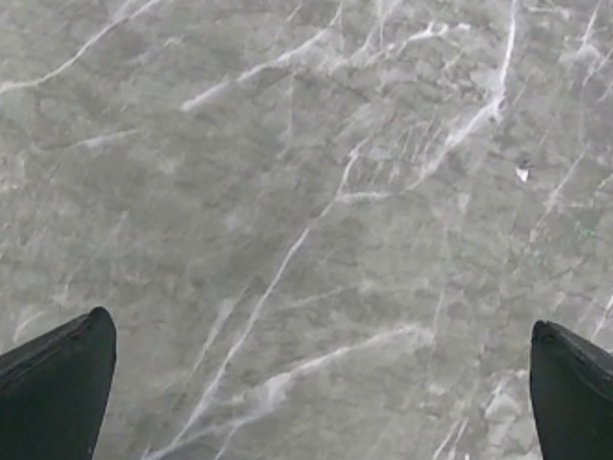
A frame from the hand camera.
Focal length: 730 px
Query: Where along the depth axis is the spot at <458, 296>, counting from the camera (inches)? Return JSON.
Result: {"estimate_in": 14.9}
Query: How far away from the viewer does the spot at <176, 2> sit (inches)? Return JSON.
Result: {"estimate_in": 12.4}
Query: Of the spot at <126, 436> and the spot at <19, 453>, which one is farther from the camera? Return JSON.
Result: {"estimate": "spot at <126, 436>"}
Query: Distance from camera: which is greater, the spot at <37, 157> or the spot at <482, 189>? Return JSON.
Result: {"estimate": "spot at <482, 189>"}
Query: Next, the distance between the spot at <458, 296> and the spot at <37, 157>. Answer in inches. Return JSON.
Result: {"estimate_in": 8.5}
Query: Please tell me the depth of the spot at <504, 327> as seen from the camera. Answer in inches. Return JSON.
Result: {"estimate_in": 15.5}
